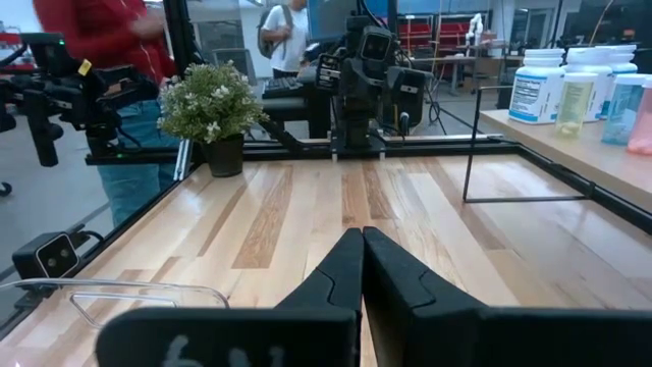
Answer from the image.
Operator: Okay, and how long is the white-capped small bottle at column 540, row 75 (cm)? A rough figure will do.
Robot: 8 centimetres
Operator: How far back from the lens is the white-capped small bottle at column 540, row 75 (cm)? A rough figure will do.
Robot: 37 centimetres
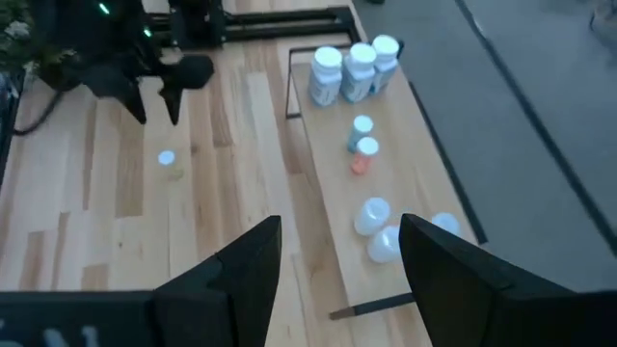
Operator: How far back from the lens is the white-capped small bottle at column 326, row 66 (cm)? A rough figure will do.
Robot: 44 centimetres
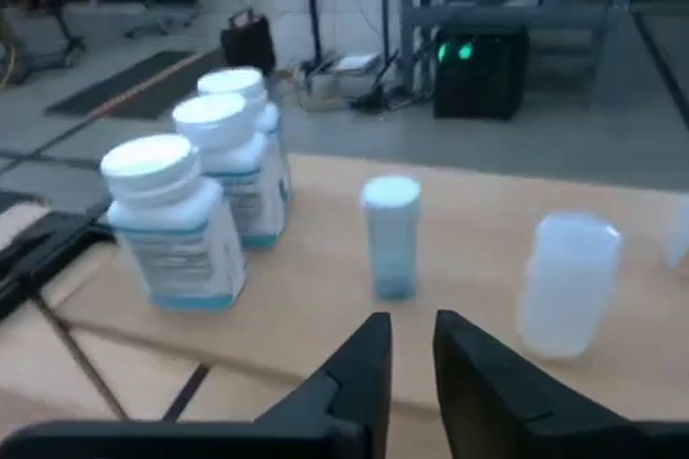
Operator: How far back from the lens is the small bluish bottle at column 391, row 193 (cm)? A rough figure will do.
Robot: 22 centimetres
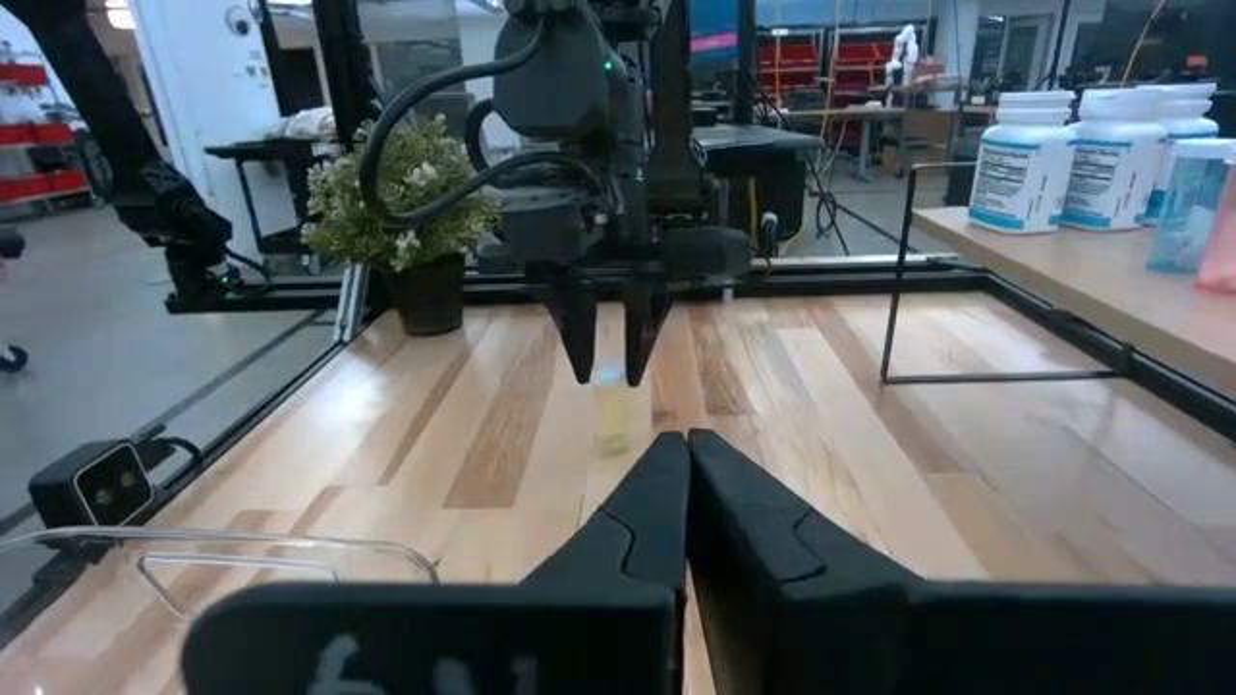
Operator: How far back from the lens is the white-capped small bottle at column 1024, row 170 (cm)? A rough figure will do.
Robot: 38 centimetres
